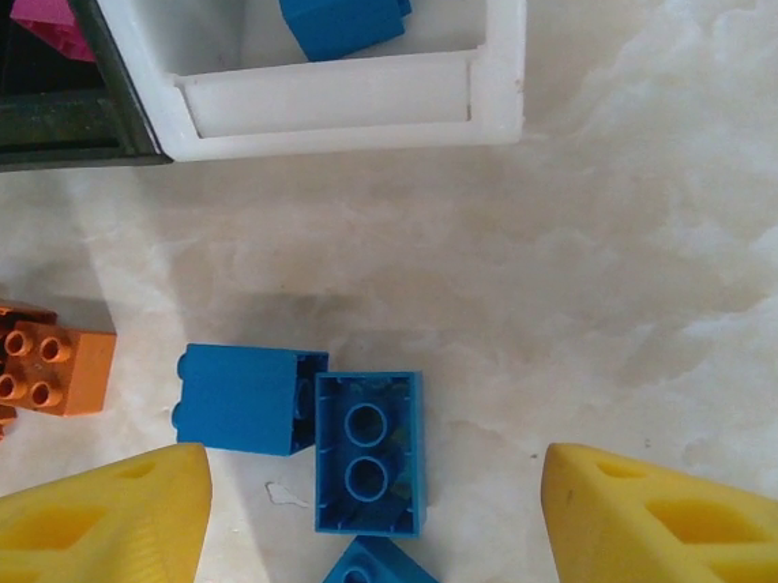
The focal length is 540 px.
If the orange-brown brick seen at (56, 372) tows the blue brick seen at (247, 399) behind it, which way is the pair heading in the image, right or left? left
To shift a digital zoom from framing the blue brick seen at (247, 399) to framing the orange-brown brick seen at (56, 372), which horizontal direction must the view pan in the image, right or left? left
